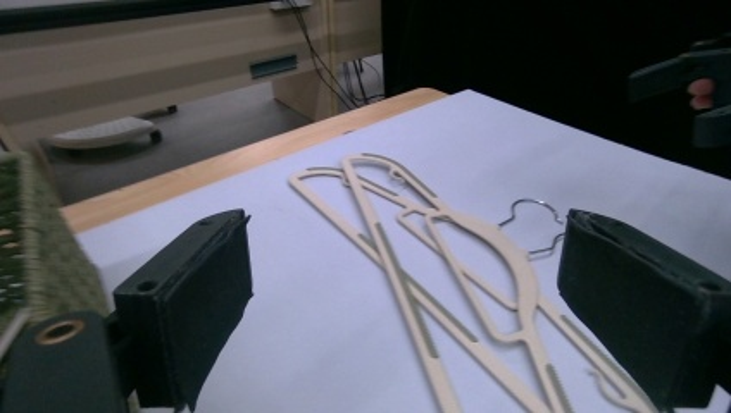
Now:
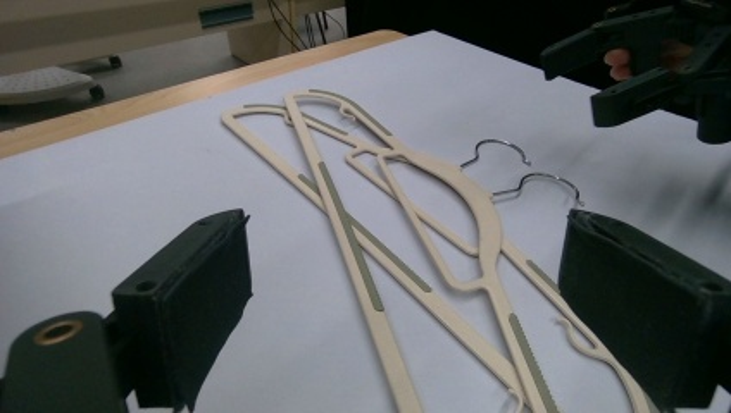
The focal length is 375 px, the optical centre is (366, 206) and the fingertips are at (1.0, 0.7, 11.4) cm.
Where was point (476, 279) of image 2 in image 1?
[516, 332]
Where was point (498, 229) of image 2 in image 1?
[533, 285]
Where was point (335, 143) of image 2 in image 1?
[386, 203]
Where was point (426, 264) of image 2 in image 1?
[472, 316]
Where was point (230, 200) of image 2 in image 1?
[300, 256]
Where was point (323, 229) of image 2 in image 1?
[382, 283]
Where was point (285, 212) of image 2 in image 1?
[349, 267]
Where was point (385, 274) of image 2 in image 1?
[437, 325]
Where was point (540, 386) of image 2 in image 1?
out of view
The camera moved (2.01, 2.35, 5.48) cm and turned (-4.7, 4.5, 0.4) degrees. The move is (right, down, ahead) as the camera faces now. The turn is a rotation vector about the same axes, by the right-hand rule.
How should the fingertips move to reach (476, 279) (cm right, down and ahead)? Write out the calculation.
In image 1: (516, 332)
Lens distortion: small
With the camera's turn undone = (516, 332) rotated by (4.7, -4.5, -0.4) degrees = (481, 295)
Parallax in y = 295 − 279 = 16 px
Pixels from centre = 295 − 206 = 89 px
Depth = (focal length × move down − pixels from centre × move ahead) ÷ parallax = (375 × 2.35 − 89 × 5.48) ÷ 16 = (881.25 − 487.72) ÷ 16 = 393.53 ÷ 16 = 24.6 cm
Right of the camera = (x − centre x) × depth ÷ focal length = (476 − 366) × 24.6 ÷ 375 = 7.2 cm
Down from the camera = (y − centre y) × depth ÷ focal length = (279 − 206) × 24.6 ÷ 375 = 4.8 cm
Offset = (right, down, depth) − fingertips = (7.2, 4.8, 24.6) − (1.0, 0.7, 11.4) = (6.2, 4.1, 13.2) cm
Between the fingers? no
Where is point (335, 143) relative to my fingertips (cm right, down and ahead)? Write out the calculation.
In image 1: (386, 203)
Lens distortion: small
With the camera's turn undone = (386, 203) rotated by (4.7, -4.5, -0.4) degrees = (356, 172)
Parallax in y = 172 − 143 = 29 px
Pixels from centre = 172 − 206 = -34 px
Depth = (focal length × move down − pixels from centre × move ahead) ÷ parallax = (375 × 2.35 − (-34) × 5.48) ÷ 29 = (881.25 − (-186.32)) ÷ 29 = 1067.57 ÷ 29 = 36.8 cm
Right of the camera = (x − centre x) × depth ÷ focal length = (335 − 366) × 36.8 ÷ 375 = -3.0 cm
Down from the camera = (y − centre y) × depth ÷ focal length = (143 − 206) × 36.8 ÷ 375 = -6.2 cm
Offset = (right, down, depth) − fingertips = (-3.0, -6.2, 36.8) − (1.0, 0.7, 11.4) = (-4.0, -6.9, 25.4) cm
Between the fingers? no
